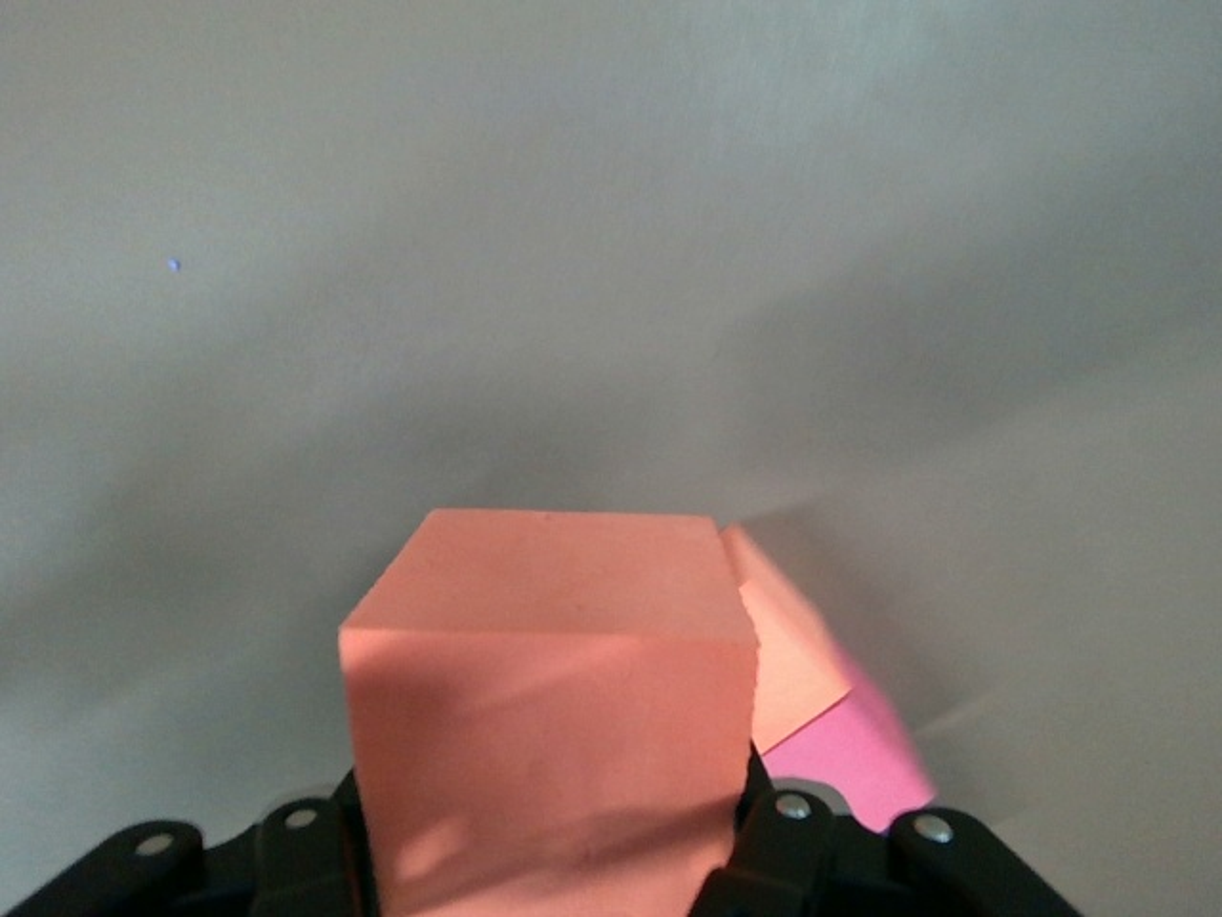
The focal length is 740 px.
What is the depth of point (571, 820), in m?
0.11
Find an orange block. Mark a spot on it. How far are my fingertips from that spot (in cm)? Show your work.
Where the fingertips would meet: at (566, 730), depth ≈ 16.4 cm
Orange block: at (548, 667), depth ≈ 10.6 cm
Forward = object depth - fingertip depth = 10.6 - 16.4 = -5.8 cm
Right of the fingertips ≈ 0.1 cm
Down from the fingertips ≈ -3.0 cm
Straight-line distance = sqrt(forward^2 + right^2 + down^2) = sqrt((-5.8)^2 + 0.1^2 + (-3.0)^2) = 6.5 cm
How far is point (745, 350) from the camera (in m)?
0.30
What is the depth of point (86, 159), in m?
0.29
